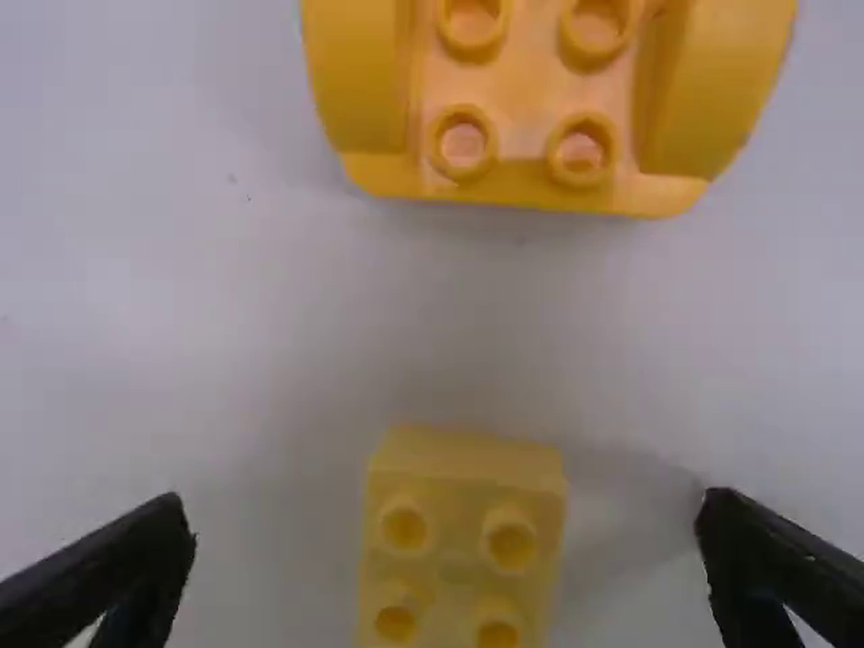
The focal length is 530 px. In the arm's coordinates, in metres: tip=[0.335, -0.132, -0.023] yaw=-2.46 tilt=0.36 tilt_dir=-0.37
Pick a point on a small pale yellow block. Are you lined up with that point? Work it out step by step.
Small pale yellow block: at (459, 542)
Spot straight below the gripper: (446, 520)
Offset right in the picture ≈ 0.005 m
Offset up in the picture ≈ 0.003 m
Picture right, in the arm's axes = (cos(yaw), sin(yaw)) = (cos(-2.46), sin(-2.46)) = (-0.777, -0.630)
Picture up, in the arm's axes = (-sin(yaw), cos(yaw)) = (0.630, -0.777)
Move = offset right × picture right + offset up × picture up = 0.005 × (-0.777, -0.630) + 0.003 × (0.630, -0.777) = (-0.002, -0.005) m
Target = tip + move = (0.335, -0.132) + (-0.002, -0.005) = (0.333, -0.137) m
Length of the move = √((-0.002)² + (-0.005)²) = 0.005 m
Lined up (within 0.02 m)? 0.005 < 0.02, so yes
